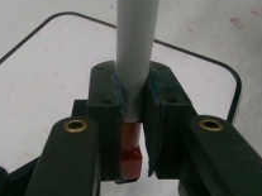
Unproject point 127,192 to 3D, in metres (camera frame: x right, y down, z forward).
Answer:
(-0.002, 0.049, 0.141)

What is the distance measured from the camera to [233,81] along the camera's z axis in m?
0.201

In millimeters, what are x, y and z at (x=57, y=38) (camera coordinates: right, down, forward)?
(-58, -47, 215)

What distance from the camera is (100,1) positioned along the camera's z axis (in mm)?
261

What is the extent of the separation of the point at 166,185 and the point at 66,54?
0.118 metres

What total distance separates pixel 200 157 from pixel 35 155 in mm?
108

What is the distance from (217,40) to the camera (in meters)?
0.235

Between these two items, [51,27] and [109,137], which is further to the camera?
[51,27]

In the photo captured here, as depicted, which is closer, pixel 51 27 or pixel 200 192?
pixel 200 192

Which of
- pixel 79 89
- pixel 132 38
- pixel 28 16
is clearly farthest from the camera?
pixel 28 16

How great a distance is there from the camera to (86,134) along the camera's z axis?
2.83 inches

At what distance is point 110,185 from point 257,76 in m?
0.139

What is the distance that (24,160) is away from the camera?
0.481 ft

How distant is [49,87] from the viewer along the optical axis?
0.182 meters

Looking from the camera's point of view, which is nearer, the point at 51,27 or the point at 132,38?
the point at 132,38

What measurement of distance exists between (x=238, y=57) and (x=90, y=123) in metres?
0.180

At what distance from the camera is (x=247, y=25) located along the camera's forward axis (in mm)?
253

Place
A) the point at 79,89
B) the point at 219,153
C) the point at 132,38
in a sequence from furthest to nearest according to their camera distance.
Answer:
1. the point at 79,89
2. the point at 132,38
3. the point at 219,153

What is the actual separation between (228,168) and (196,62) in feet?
0.515

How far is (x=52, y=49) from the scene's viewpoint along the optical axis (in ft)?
0.675

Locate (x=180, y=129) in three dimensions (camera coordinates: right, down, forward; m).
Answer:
(0.015, 0.010, 0.084)

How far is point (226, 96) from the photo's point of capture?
190 mm

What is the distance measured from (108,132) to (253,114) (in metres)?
0.137
